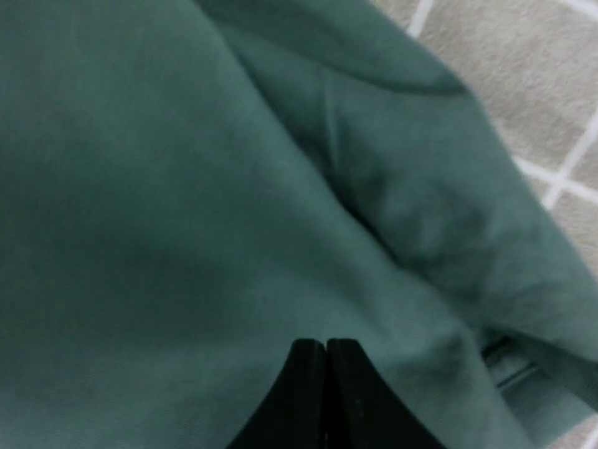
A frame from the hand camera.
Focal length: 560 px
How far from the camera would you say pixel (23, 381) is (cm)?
Pixel (23, 381) sits about 15.2 centimetres away.
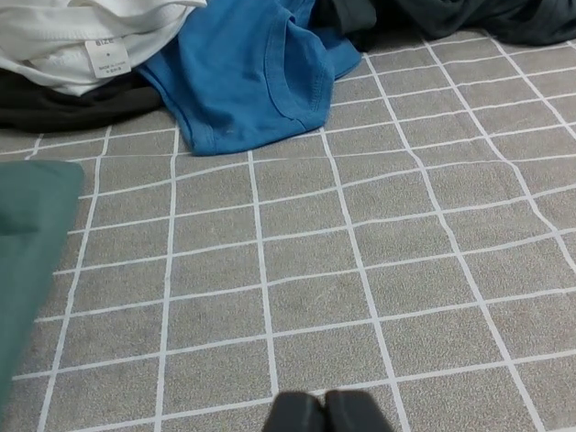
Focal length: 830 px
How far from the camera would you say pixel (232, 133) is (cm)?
Pixel (232, 133) sits about 54.0 centimetres away.
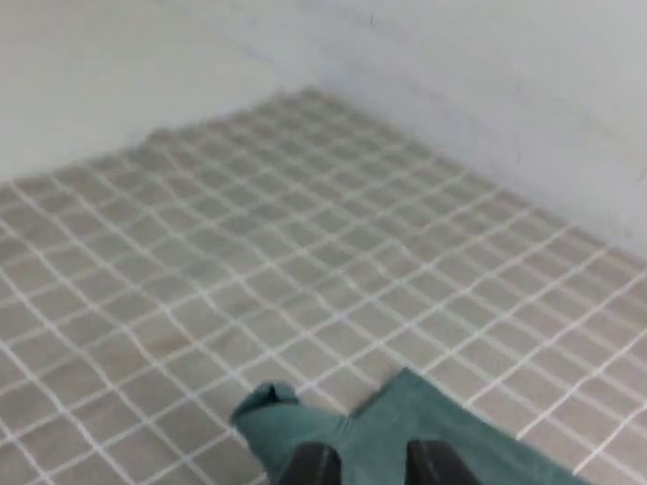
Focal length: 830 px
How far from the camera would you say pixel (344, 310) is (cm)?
Pixel (344, 310) sits about 73.9 centimetres away.
